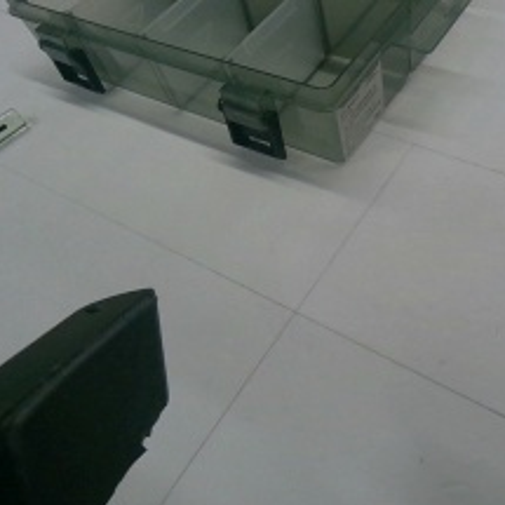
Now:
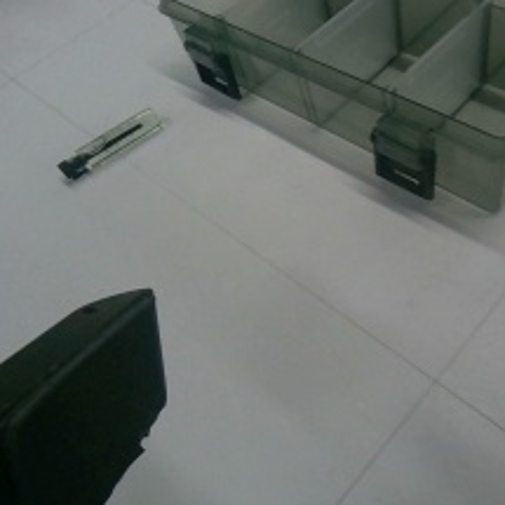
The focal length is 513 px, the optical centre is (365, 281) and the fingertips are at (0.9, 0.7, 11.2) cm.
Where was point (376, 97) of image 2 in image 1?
[216, 68]
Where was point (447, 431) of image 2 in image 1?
[307, 352]
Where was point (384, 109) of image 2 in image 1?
[225, 78]
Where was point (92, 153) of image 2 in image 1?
out of view
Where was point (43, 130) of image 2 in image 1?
out of view
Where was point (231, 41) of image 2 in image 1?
[83, 35]
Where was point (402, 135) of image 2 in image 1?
[244, 99]
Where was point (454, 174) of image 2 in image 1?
[302, 134]
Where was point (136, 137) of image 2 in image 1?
[2, 138]
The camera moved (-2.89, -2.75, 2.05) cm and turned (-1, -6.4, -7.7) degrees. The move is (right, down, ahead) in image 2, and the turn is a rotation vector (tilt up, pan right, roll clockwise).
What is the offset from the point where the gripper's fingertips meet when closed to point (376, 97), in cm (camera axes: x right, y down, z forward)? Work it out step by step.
Same point in image 1: (216, 68)
Lens distortion: small
Corrected for the turn = (216, 68) rotated by (1, 6.4, 7.7) degrees = (305, 48)
Parallax in x = 305 - 376 = -71 px
Pixels from centre = 305 - 365 = -60 px
Depth = (focal length · move right - pixels from centre · move ahead) / parallax = (513 · (-2.89) - (-60) · 2.05) / (-71) = (-1482.57 - (-123)) / (-71) = -1359.57 / (-71) = 19.1 cm
Right of the camera = (x - centre x) · depth / focal length = (376 - 365) · 19.1 / 513 = 0.4 cm
Down from the camera = (y - centre y) · depth / focal length = (97 - 281) · 19.1 / 513 = -6.9 cm
Offset = (right, down, depth) - fingertips = (0.4, -6.9, 19.1) - (0.9, 0.7, 11.2) = (-0.5, -7.6, 7.9) cm
Would the fingertips close on that exact spot? no
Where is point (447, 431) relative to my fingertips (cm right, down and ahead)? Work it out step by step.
Same point in image 1: (307, 352)
Lens distortion: small
Corrected for the turn = (307, 352) rotated by (1, 6.4, 7.7) degrees = (356, 338)
Parallax in y = 338 - 431 = -93 px
Pixels from centre = 338 - 281 = 57 px
Depth = (focal length · move down - pixels from centre · move ahead) / parallax = (513 · (-2.75) - 57 · 2.05) / (-93) = (-1410.75 - 116.85) / (-93) = -1527.6 / (-93) = 16.4 cm
Right of the camera = (x - centre x) · depth / focal length = (447 - 365) · 16.4 / 513 = 2.6 cm
Down from the camera = (y - centre y) · depth / focal length = (431 - 281) · 16.4 / 513 = 4.8 cm
Offset = (right, down, depth) - fingertips = (2.6, 4.8, 16.4) - (0.9, 0.7, 11.2) = (1.7, 4.1, 5.2) cm
Would the fingertips close on that exact spot? no
